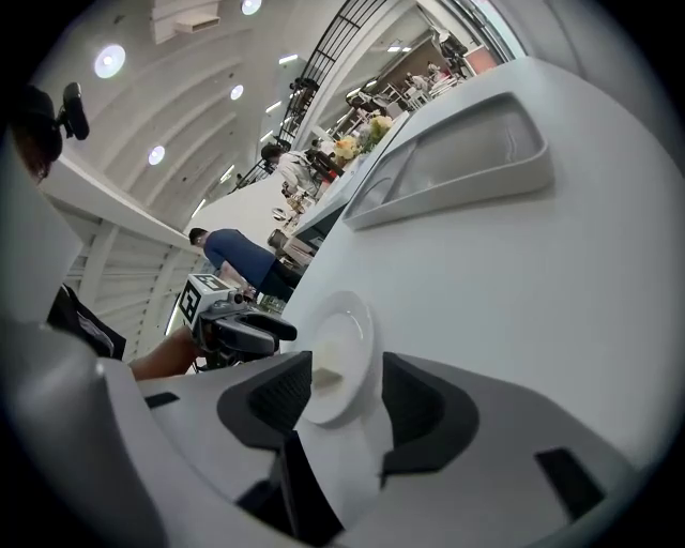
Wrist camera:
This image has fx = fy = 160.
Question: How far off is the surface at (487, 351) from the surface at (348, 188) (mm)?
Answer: Roughly 545 millimetres

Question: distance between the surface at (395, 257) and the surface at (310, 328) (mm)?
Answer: Roughly 159 millimetres

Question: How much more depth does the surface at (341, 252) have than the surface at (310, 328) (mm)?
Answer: Roughly 73 millimetres

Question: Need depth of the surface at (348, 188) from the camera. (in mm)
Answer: Roughly 500 millimetres

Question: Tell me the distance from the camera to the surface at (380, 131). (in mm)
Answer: Roughly 651 millimetres

